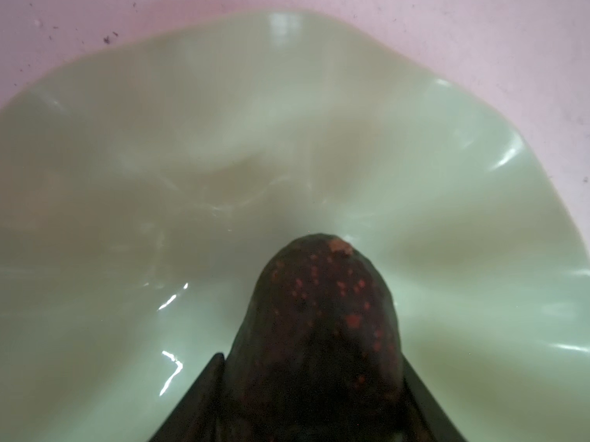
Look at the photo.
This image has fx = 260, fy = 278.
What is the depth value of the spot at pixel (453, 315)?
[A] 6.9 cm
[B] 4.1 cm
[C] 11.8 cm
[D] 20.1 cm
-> C
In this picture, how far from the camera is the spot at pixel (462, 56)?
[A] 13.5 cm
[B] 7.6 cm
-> A
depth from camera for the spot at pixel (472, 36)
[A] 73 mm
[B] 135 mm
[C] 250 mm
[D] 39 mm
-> B
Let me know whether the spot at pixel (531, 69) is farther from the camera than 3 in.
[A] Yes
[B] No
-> A
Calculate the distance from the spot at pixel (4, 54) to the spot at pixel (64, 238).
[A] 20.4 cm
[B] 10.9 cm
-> B
